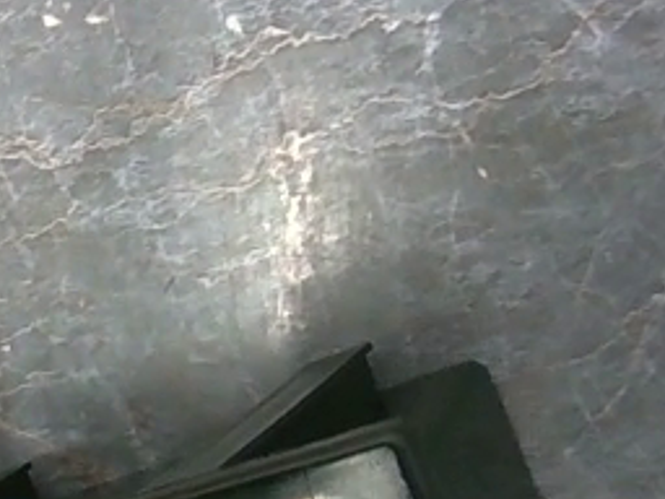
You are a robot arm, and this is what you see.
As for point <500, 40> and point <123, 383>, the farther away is point <123, 383>.
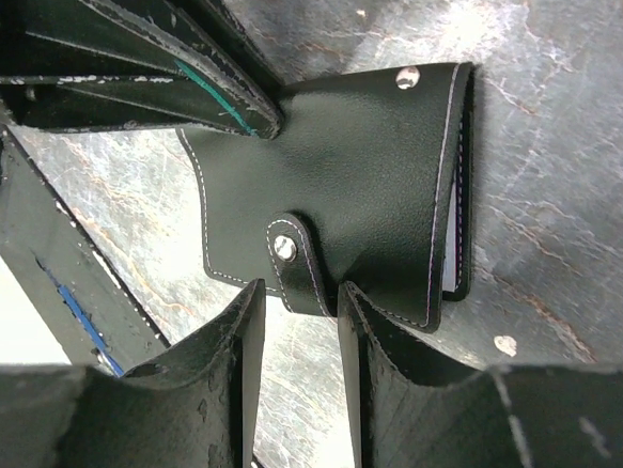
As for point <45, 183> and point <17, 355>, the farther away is point <17, 355>.
